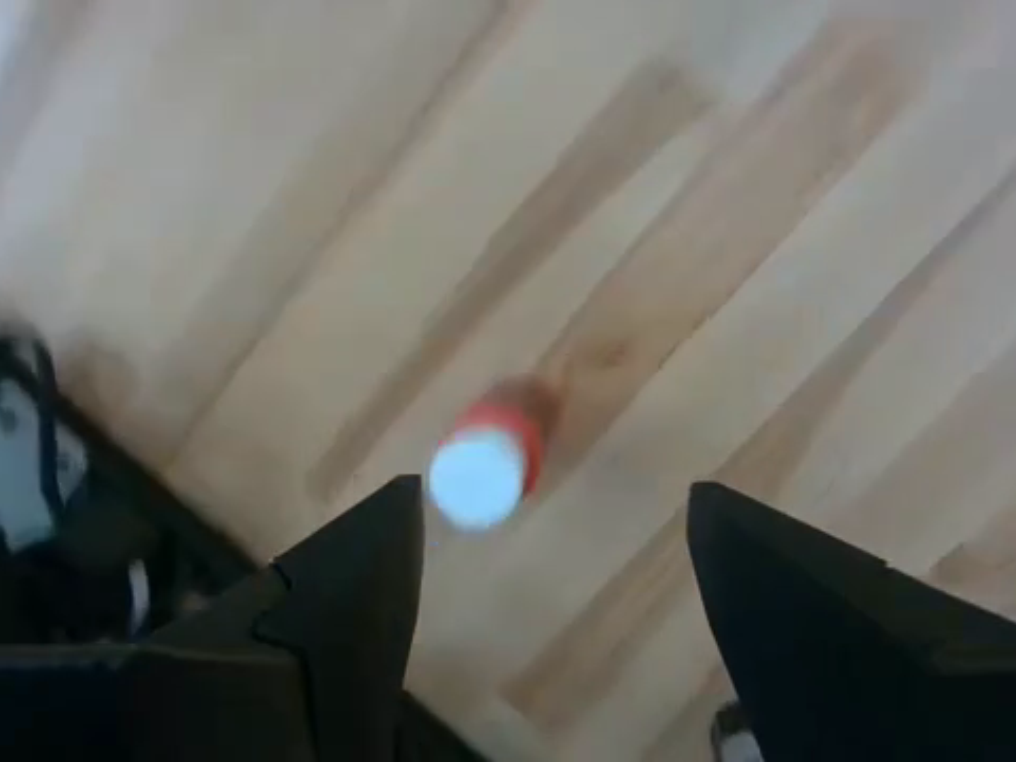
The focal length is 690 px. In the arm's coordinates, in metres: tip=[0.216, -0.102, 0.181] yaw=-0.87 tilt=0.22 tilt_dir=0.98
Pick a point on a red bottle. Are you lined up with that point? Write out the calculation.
Red bottle: at (490, 460)
Spot straight below the gripper: (548, 375)
Offset right in the image ≈ -0.017 m
Offset up in the image ≈ -0.013 m
Image right, in the arm's axes = (cos(yaw), sin(yaw)) = (cos(-0.87), sin(-0.87)) = (0.645, -0.764)
Image up, in the arm's axes = (-sin(yaw), cos(yaw)) = (0.764, 0.645)
Move = offset right · image right + offset up · image up = -0.017 · (0.645, -0.764) + (-0.013) · (0.764, 0.645) = (-0.021, 0.005) m
Target = tip + move = (0.216, -0.102) + (-0.021, 0.005) = (0.195, -0.097) m
Length of the move = √((-0.021)² + 0.005²) = 0.022 m
Lined up (within 0.02 m)? 0.022 ≥ 0.02, so no
